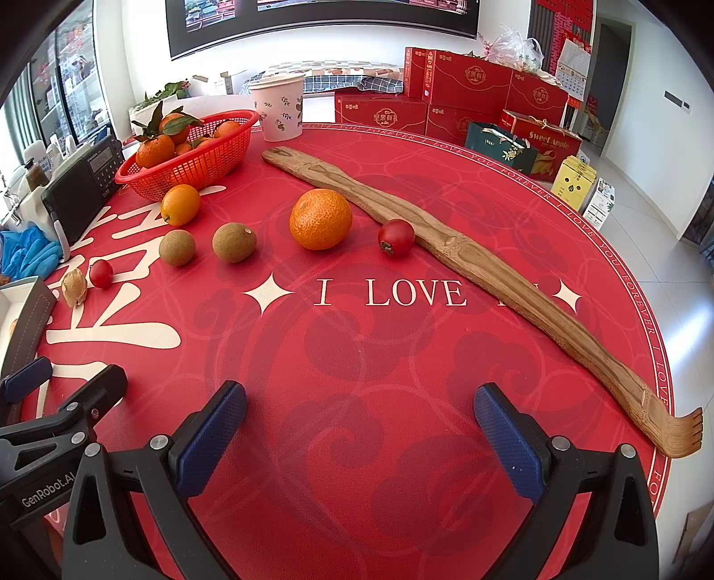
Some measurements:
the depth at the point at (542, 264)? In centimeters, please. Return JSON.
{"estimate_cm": 16}
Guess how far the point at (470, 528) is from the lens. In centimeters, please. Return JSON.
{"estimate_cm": 8}
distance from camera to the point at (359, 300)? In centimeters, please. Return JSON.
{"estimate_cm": 14}
